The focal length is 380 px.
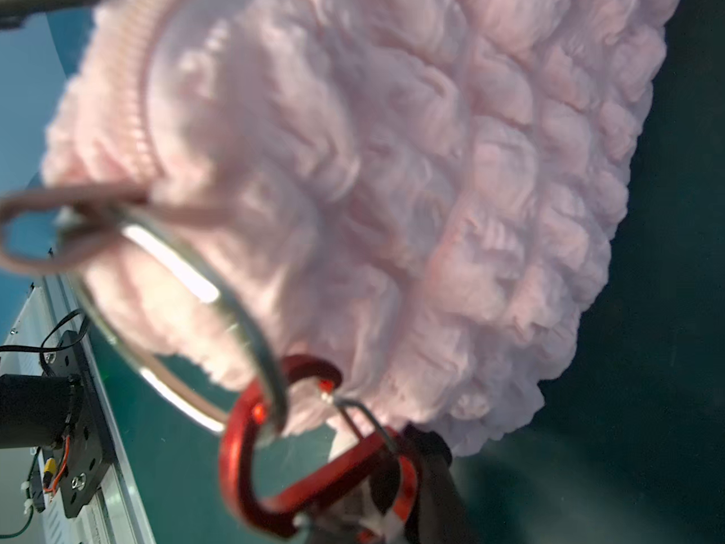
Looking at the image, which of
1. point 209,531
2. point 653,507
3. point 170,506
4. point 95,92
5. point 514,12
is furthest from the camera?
point 170,506

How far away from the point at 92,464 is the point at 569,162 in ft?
1.477

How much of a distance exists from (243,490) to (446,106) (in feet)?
0.259

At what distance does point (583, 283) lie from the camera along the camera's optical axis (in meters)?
0.112

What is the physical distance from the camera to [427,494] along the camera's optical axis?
0.074 meters

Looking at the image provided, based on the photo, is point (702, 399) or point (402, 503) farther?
point (702, 399)

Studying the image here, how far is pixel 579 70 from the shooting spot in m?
0.104

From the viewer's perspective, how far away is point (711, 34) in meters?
0.170

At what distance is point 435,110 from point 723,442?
0.510ft

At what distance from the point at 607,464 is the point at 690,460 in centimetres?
2.7

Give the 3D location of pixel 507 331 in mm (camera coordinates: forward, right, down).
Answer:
(103, 40, 15)

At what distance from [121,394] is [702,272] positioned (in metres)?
0.457

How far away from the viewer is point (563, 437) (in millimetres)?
161

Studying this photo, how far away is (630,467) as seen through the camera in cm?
14.6

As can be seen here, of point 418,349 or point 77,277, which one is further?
point 418,349

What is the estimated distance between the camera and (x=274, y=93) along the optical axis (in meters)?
0.061

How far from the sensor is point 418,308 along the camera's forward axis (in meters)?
0.090

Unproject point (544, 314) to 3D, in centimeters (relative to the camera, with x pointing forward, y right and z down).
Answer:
(10.1, 4.9, 1.1)

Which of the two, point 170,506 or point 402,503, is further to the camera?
point 170,506

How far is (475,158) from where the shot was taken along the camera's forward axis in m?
0.089

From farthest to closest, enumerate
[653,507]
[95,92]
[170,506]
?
[170,506], [653,507], [95,92]

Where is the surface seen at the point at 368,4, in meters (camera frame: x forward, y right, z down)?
(0.074, 0.001, -0.048)

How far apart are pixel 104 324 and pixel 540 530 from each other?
0.175 meters
